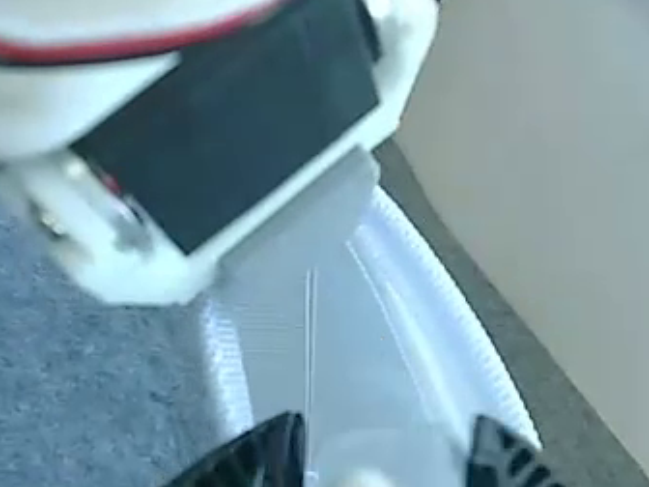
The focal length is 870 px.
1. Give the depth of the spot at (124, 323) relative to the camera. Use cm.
39.4 centimetres
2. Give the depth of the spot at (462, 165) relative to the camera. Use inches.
26.2 inches
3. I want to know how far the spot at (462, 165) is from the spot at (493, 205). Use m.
0.048 metres
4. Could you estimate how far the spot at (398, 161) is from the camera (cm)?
71.2 centimetres
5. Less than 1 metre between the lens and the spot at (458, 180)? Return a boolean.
True
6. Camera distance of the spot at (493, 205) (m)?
0.635 metres
